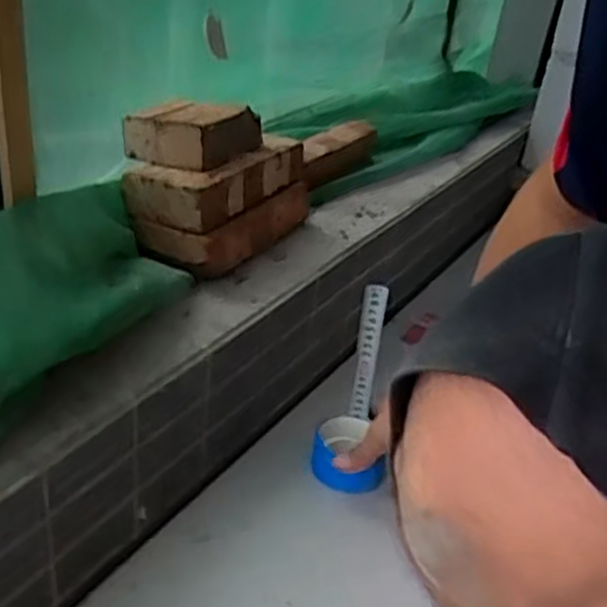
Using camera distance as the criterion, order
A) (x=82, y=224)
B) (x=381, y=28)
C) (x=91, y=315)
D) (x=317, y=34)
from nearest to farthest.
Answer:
(x=91, y=315) → (x=82, y=224) → (x=317, y=34) → (x=381, y=28)

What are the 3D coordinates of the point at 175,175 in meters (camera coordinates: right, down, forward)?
(-0.134, -0.133, 0.755)

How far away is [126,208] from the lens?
752 millimetres

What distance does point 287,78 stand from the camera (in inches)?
43.80

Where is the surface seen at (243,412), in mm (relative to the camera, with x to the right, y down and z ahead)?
(-63, 114, 759)

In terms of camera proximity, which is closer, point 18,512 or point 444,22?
point 18,512

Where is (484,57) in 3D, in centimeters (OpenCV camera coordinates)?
(38.1, -52.7, 166.3)

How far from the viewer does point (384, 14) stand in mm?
1191

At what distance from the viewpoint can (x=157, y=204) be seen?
0.734 metres

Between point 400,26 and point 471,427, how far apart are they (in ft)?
3.655

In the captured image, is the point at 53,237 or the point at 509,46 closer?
the point at 53,237

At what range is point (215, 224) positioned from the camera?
75.0cm

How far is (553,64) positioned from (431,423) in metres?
1.200

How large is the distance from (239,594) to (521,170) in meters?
1.010

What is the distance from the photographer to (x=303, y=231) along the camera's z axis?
0.885 metres

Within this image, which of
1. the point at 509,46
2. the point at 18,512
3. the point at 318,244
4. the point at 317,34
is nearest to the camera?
the point at 18,512

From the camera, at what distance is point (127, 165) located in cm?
78.2

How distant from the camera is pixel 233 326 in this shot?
694 mm

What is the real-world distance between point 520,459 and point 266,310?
1.689 ft

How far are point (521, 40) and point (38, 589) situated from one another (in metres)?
1.440

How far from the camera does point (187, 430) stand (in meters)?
0.671

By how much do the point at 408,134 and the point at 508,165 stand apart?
0.776ft

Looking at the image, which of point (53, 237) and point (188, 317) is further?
point (188, 317)
